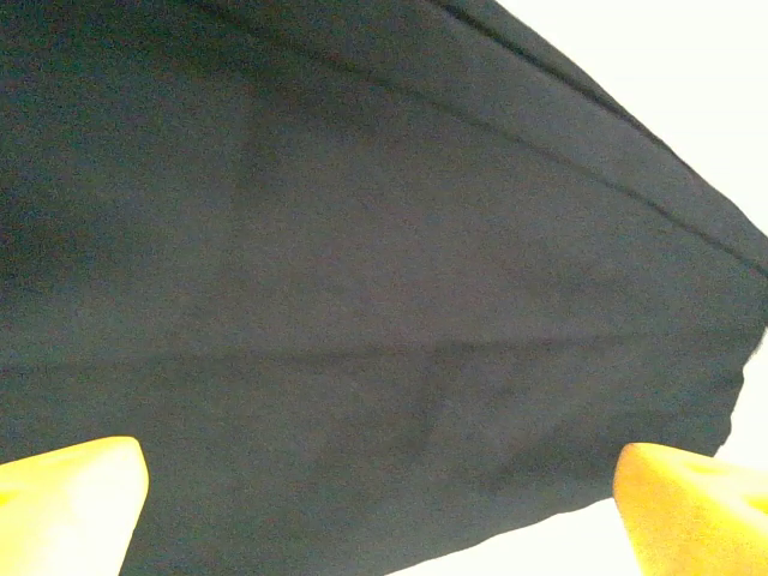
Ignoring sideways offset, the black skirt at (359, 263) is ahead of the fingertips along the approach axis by 0.10 m.
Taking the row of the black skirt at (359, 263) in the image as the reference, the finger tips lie below it.
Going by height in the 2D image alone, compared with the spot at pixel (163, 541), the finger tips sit higher.
